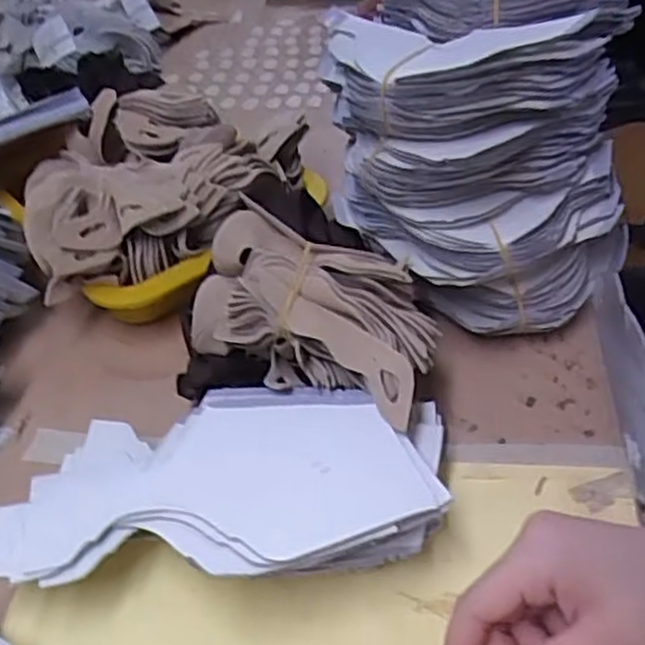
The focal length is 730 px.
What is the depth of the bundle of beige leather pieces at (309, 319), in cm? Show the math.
Edges: (200, 283), (432, 365)
Physical size ≈ 14.1 cm
Size in pixels = √((432 - 200)² + (365 - 283)²) = 246 px
Distance = focal length × physical size / size in pixels = 730 × 14.1 / 246 = 41.8 cm
